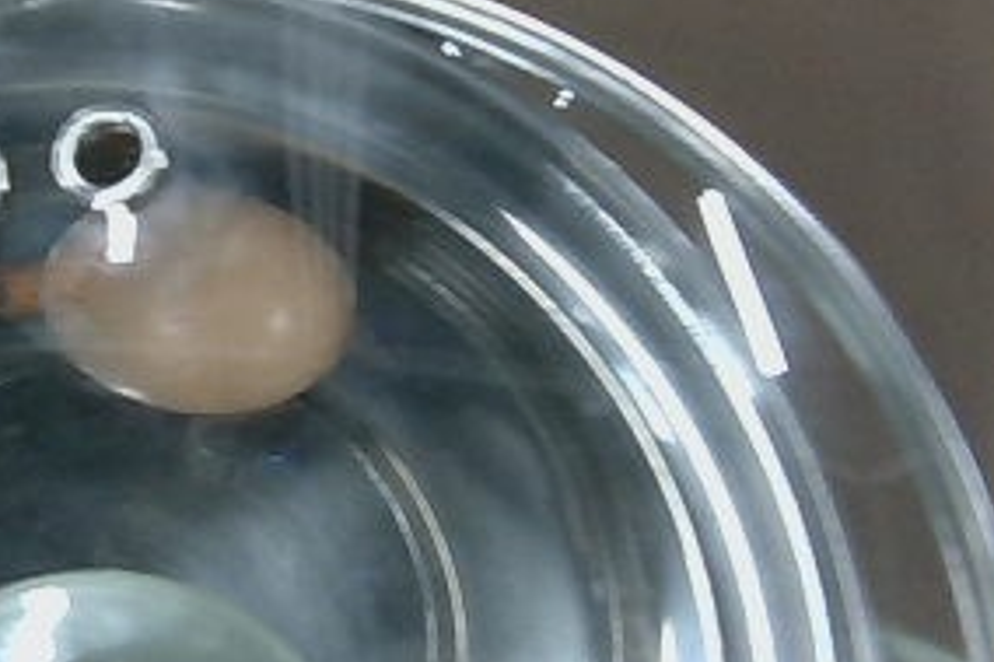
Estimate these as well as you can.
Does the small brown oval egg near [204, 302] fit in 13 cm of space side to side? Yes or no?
yes
